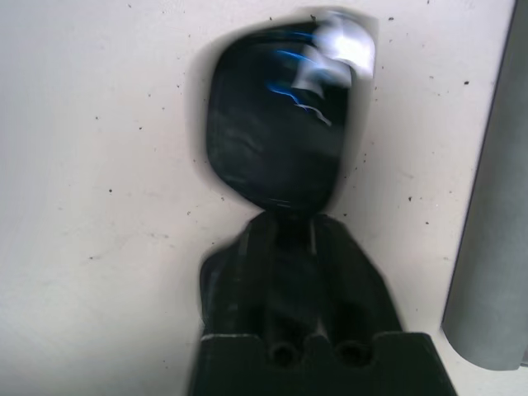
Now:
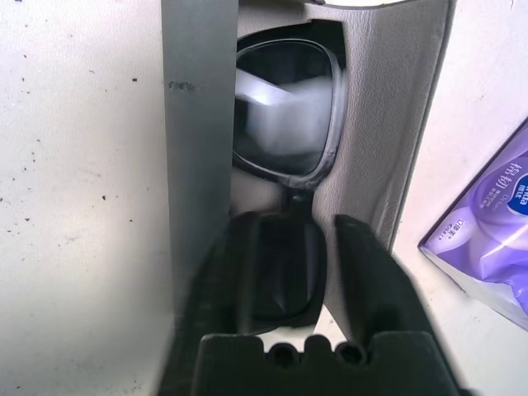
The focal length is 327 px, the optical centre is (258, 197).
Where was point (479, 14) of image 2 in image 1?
out of view
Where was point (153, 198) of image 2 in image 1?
[452, 202]
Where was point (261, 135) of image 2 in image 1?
out of view
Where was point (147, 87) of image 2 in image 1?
[476, 89]
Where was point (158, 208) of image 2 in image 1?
[454, 212]
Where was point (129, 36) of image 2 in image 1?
[472, 40]
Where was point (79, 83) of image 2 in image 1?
[418, 89]
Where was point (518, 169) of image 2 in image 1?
out of view
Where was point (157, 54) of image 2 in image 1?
[494, 55]
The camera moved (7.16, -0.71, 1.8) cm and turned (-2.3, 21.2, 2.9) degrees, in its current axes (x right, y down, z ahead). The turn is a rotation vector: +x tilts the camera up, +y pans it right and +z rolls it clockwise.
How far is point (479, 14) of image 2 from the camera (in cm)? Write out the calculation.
Same point in image 1: out of view, so can't triangulate
Estimated depth ≈ 16.9 cm
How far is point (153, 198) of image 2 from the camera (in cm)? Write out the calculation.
Same point in image 1: (452, 202)
Lens distortion: small
Without the rotation = (452, 202) rotated by (2.3, -21.2, -2.9) degrees = (312, 183)
Disparity in x = 312 - 153 = 159 px
Pixels from centre = 312 - 258 = 54 px
Depth = (focal length * move right - pixels from centre * move ahead) / disparity = (327 * 7.16 - 54 * 1.8) / 159 = (2341.32 - 97.2) / 159 = 2244.12 / 159 = 14.1 cm
